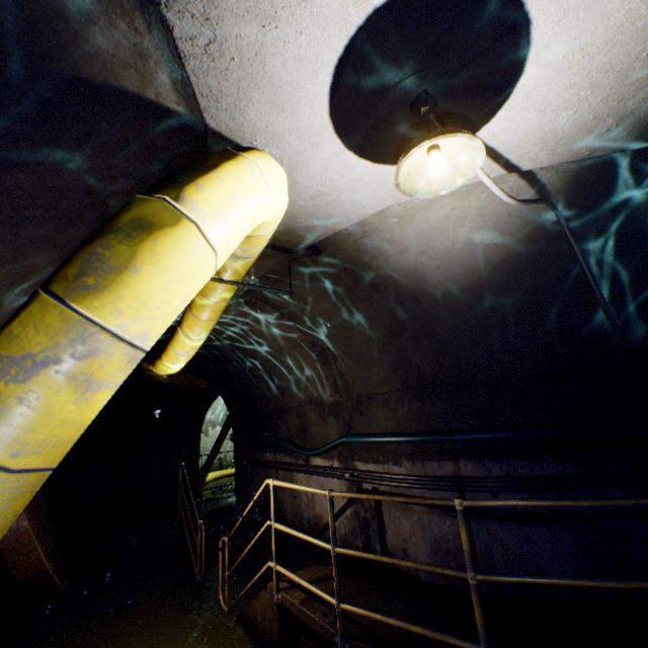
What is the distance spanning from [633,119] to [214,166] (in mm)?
2826

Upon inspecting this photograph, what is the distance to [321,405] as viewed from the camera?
18.9ft

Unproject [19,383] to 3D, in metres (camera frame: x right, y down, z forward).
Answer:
(-0.93, 0.18, 0.99)

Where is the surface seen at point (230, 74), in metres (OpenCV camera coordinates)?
(-0.50, -1.33, 1.72)

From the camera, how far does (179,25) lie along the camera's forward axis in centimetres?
150

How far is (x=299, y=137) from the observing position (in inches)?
84.1

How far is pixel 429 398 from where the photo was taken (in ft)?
13.7

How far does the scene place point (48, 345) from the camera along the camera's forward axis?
3.36 feet

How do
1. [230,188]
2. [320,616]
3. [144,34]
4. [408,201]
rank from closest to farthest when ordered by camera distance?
[230,188] → [144,34] → [408,201] → [320,616]

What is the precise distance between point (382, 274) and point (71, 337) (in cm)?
322

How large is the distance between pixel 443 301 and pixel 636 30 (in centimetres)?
245

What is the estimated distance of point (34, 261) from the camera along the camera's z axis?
237 cm

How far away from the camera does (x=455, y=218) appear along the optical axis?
3170 millimetres

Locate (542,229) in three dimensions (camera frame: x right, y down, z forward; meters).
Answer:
(2.15, -0.93, 3.20)

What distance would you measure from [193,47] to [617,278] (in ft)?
14.0

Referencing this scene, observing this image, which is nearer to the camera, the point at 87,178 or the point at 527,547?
the point at 87,178

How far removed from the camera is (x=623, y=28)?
5.48ft

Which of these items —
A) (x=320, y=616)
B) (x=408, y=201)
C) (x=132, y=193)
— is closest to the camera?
(x=132, y=193)

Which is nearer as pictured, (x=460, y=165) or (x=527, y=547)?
(x=460, y=165)

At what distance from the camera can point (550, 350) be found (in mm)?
3676

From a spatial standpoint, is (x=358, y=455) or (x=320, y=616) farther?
(x=358, y=455)

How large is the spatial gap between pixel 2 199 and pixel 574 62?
10.9 feet

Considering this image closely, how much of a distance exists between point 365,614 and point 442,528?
145 centimetres
